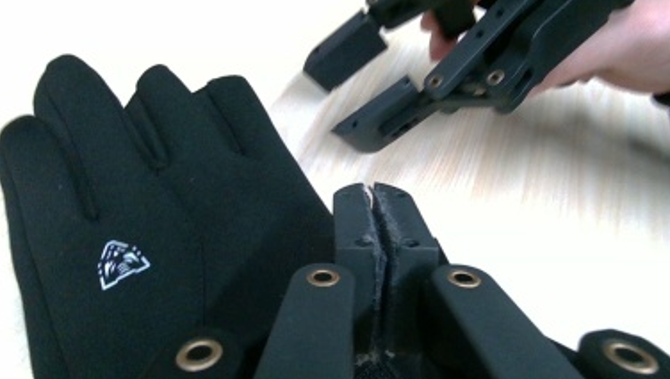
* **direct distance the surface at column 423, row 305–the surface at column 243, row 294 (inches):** 3.4
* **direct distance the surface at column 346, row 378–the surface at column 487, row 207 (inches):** 6.9
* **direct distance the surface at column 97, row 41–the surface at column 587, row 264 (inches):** 11.3
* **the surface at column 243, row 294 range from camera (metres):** 0.143
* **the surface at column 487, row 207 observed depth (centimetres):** 20.4
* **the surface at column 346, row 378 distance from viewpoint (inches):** 2.0
